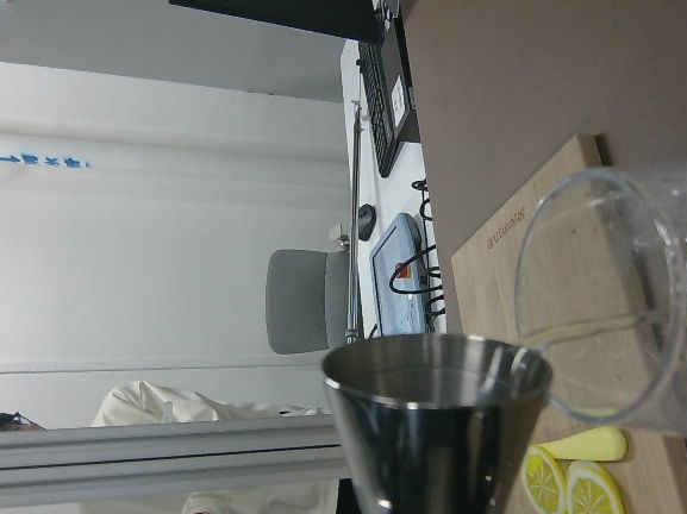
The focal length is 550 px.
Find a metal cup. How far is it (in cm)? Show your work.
Pixel: (430, 474)
Edges: (341, 437), (529, 437)
Span in pixels = 529 - 341 = 188 px
Actual span ≈ 6.5 cm
Distance from the camera = focal length · actual span / span in pixels = 550 · 6.5 / 188 = 19.0 cm
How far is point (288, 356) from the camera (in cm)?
263.8
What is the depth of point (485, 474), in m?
0.179
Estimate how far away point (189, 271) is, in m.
2.642
